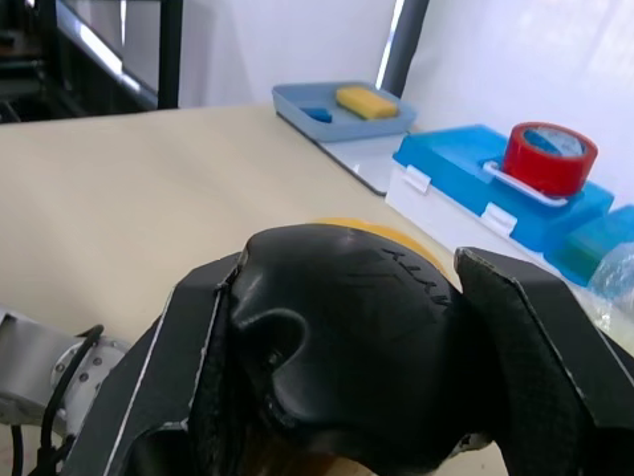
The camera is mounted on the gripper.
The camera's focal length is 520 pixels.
Query: Would you say the red tape roll at (549, 161) is wider than 5 inches?
Result: No
Query: Camera-to-tray at (338, 113) range? [inches] Number only.
Result: 34.4
Query: the depth at the blue box at (478, 194)? [inches] Number only.
Result: 22.3
